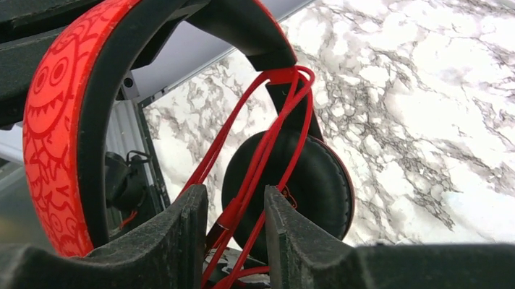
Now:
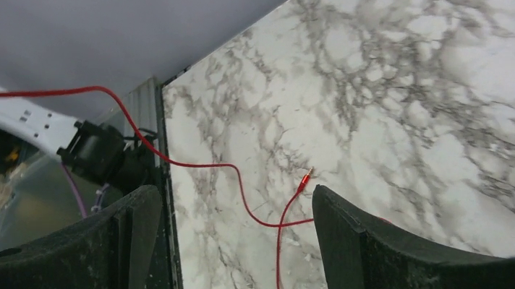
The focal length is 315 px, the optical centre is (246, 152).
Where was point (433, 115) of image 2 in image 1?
[382, 146]
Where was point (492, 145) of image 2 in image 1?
[420, 170]
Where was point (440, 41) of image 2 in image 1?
[383, 88]
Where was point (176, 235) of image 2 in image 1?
hidden
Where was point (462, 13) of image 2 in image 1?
[397, 67]
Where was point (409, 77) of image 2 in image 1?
[364, 116]
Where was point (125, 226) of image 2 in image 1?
on the gripper
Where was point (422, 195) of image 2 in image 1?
[378, 206]
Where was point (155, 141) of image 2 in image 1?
[148, 161]
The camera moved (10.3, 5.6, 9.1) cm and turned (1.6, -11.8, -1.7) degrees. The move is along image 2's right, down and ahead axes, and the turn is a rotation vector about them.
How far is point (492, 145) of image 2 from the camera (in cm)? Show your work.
In image 1: (420, 170)
Lens distortion: small
Corrected for the turn = (420, 170) rotated by (-1.6, 11.8, 1.7) degrees = (517, 189)
Shift in y = 189 - 145 = 44 px
Pixels from centre = 189 - 152 = 37 px
Depth = (focal length * move down - pixels from centre * move ahead) / shift = (315 * 5.6 - 37 * 9.1) / 44 = (1764 - 336.7) / 44 = 1427.3 / 44 = 32.4 cm
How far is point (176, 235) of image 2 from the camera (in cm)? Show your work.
In image 1: hidden, so can't triangulate
Estimated depth ≈ 47.5 cm
